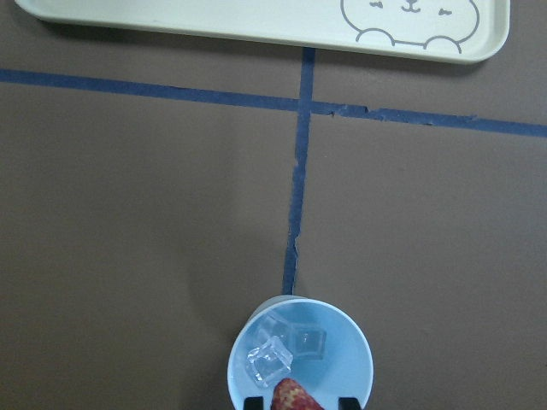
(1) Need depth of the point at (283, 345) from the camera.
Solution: About 0.278 m
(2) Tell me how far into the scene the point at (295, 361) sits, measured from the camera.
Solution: About 0.279 m
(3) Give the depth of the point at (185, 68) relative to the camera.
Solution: About 0.301 m
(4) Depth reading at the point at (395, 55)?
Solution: About 0.310 m
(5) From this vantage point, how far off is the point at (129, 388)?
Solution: About 0.283 m
